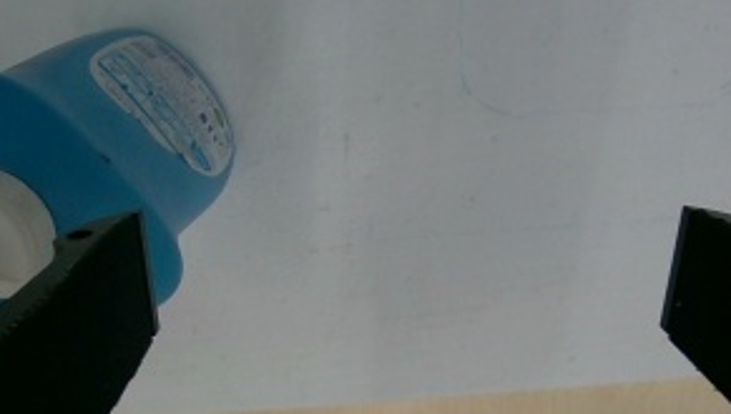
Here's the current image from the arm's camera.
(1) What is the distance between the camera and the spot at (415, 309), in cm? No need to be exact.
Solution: 35 cm
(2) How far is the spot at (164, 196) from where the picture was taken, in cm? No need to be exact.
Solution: 17 cm
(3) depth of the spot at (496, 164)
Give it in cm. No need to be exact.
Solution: 32 cm
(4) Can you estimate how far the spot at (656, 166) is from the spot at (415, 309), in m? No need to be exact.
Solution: 0.17 m
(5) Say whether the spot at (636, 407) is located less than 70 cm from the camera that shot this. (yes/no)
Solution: yes
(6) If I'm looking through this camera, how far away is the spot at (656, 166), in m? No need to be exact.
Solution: 0.33 m
